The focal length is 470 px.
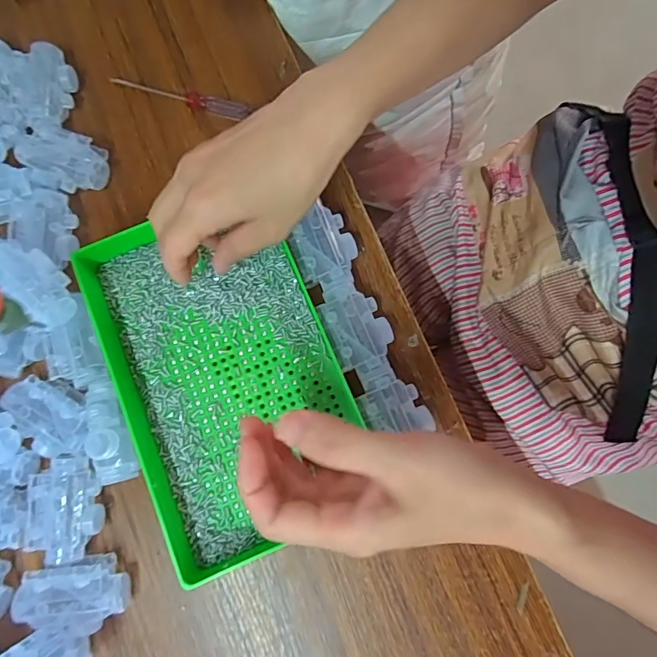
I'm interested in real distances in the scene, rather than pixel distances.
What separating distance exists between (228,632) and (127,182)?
35.1 centimetres

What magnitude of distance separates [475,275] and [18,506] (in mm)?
426

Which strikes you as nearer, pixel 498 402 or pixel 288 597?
pixel 288 597

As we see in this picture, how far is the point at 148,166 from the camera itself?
39.2cm

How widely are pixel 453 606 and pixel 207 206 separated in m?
0.306

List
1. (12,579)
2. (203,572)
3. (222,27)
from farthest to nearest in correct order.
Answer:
(222,27)
(12,579)
(203,572)

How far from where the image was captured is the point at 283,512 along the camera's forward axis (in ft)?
0.724

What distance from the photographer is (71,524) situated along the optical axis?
323 millimetres

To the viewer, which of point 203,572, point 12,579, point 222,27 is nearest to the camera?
point 203,572

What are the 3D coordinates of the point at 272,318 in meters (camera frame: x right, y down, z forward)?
(-0.042, -0.007, 0.350)

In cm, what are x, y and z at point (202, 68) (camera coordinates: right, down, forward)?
(-10.8, -22.3, 40.5)

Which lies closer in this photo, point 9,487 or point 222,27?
point 9,487

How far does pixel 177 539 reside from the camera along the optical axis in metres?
0.316

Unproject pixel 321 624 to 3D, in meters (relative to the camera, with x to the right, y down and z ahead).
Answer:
(-0.005, 0.205, 0.326)

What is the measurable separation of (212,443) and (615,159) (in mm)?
385

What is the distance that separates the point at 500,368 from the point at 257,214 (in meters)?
0.290

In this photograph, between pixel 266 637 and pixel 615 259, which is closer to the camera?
pixel 266 637

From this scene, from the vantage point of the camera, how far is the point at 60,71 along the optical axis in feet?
1.273

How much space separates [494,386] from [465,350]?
43mm

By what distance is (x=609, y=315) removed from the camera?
0.373 meters

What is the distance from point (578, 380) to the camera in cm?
41.1

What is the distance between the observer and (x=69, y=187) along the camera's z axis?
37.8 centimetres

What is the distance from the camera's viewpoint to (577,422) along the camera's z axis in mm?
440
